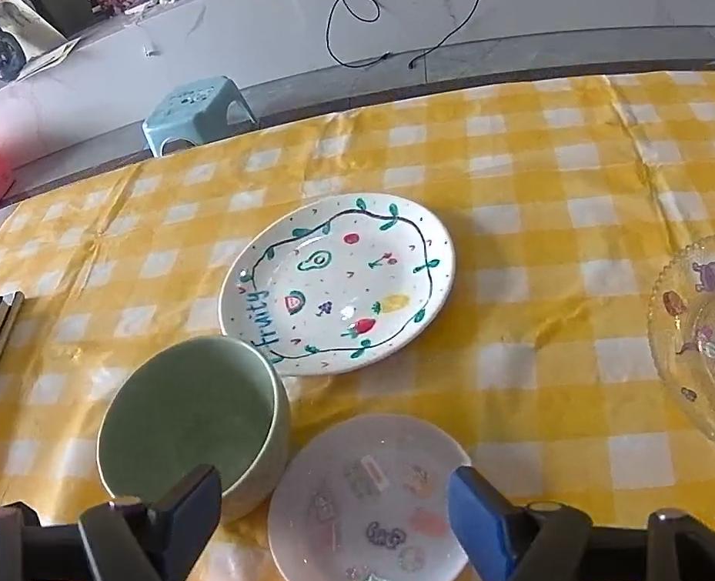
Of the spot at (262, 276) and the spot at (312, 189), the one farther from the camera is the spot at (312, 189).
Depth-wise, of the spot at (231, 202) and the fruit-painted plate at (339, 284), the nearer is the fruit-painted plate at (339, 284).
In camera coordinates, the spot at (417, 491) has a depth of 248 millimetres.
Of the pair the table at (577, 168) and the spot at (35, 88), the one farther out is the spot at (35, 88).
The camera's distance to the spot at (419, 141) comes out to 433 millimetres.
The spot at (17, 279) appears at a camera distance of 475 millimetres.
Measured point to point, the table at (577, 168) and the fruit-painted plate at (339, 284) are 181 millimetres apart.
